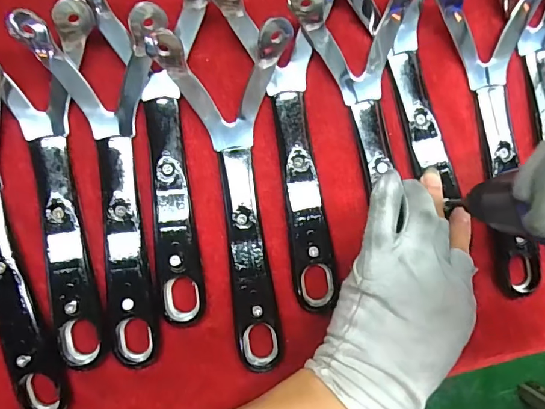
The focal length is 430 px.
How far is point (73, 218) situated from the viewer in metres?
0.27

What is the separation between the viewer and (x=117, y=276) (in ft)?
0.88

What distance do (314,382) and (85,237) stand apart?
0.556ft

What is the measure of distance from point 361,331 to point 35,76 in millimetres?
260

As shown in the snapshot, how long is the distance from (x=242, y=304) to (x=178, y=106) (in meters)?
0.14

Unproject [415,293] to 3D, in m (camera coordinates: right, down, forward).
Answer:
(0.075, 0.047, 0.224)

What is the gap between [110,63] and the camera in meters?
0.28

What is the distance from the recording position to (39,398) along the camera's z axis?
275 mm

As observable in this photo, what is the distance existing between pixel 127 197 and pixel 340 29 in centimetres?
18.1

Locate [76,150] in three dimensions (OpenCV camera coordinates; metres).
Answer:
(-0.129, -0.036, 0.281)

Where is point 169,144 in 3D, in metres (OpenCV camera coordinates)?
(-0.068, -0.039, 0.279)

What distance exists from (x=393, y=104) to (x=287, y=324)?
0.17m

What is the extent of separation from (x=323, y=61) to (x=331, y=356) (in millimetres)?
190

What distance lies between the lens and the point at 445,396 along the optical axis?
98.2 cm

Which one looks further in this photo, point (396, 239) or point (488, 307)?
point (488, 307)

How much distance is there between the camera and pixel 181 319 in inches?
11.01

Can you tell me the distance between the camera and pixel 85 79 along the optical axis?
272 mm

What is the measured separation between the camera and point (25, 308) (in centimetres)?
26.6

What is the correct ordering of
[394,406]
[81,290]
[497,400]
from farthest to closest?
[497,400], [81,290], [394,406]

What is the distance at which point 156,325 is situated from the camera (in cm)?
27.8

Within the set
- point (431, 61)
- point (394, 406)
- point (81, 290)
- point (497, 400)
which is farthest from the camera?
point (497, 400)

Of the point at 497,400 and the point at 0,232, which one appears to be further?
the point at 497,400
